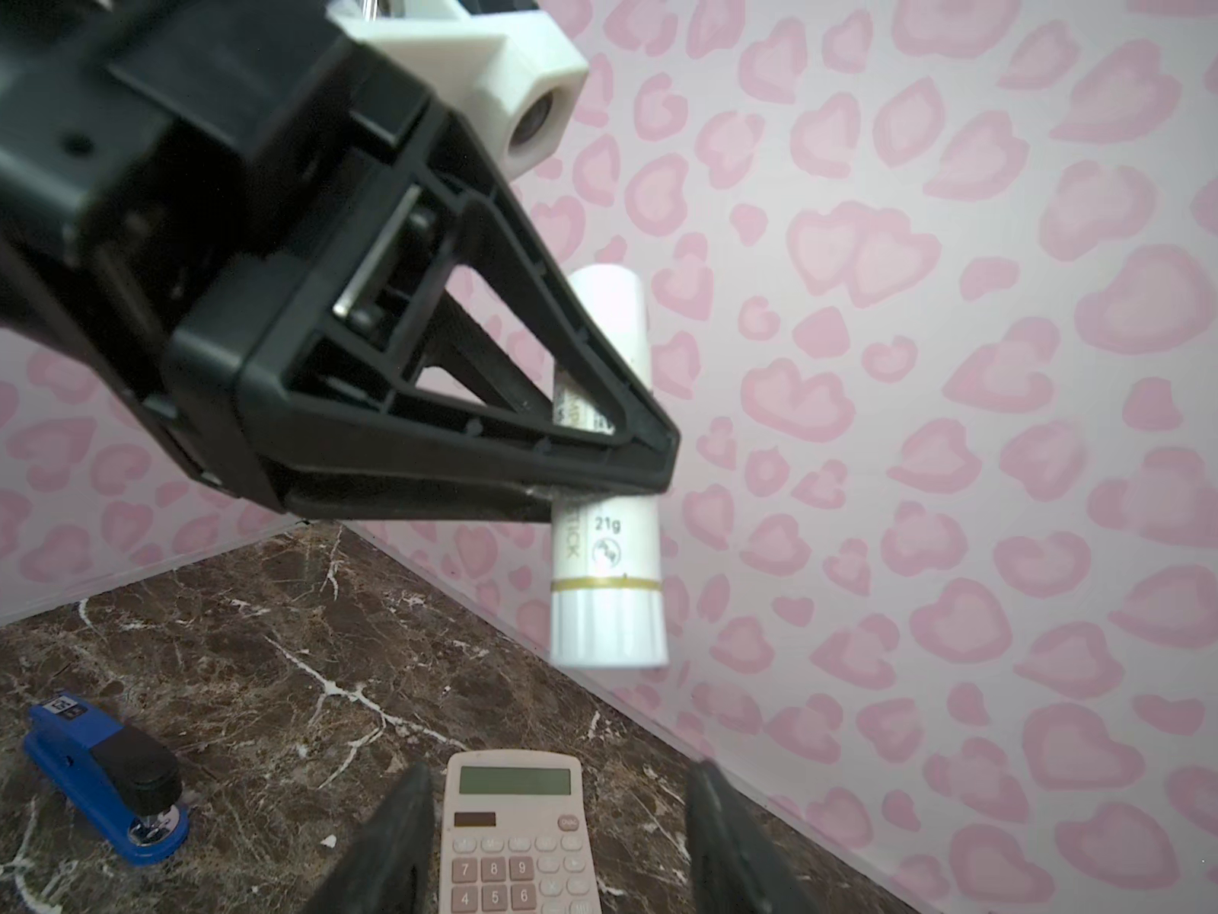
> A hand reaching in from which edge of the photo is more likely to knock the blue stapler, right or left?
Left.
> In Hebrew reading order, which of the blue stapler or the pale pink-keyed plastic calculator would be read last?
The blue stapler.
